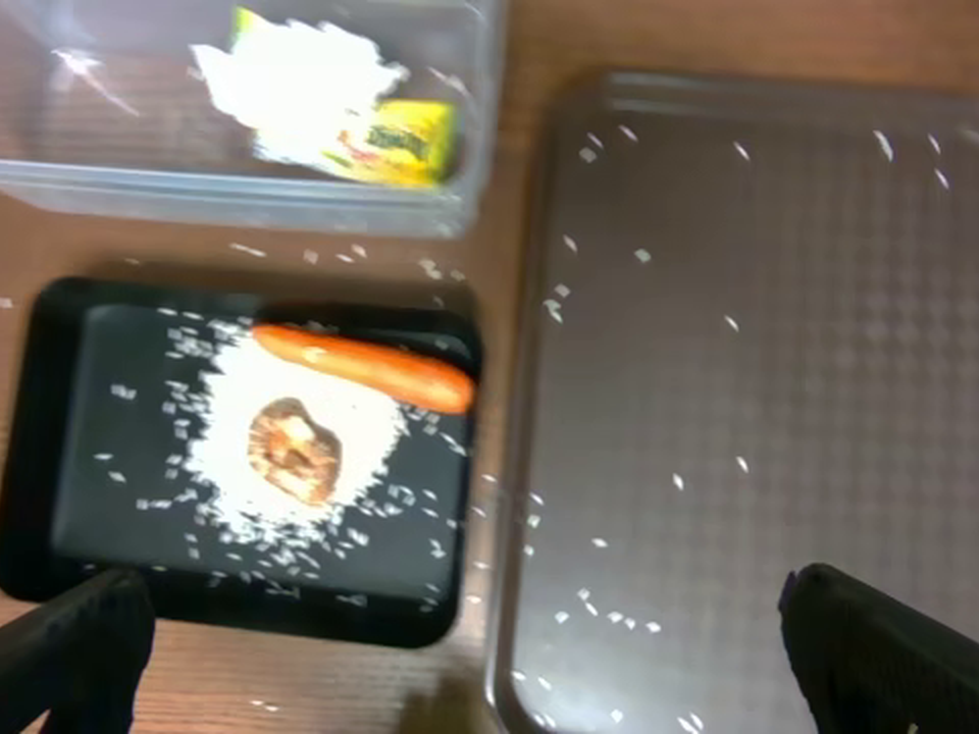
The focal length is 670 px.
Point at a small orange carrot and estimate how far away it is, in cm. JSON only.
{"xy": [421, 380], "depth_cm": 37.9}
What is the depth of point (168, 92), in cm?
43.5
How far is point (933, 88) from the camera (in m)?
0.408
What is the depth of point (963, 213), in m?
0.395
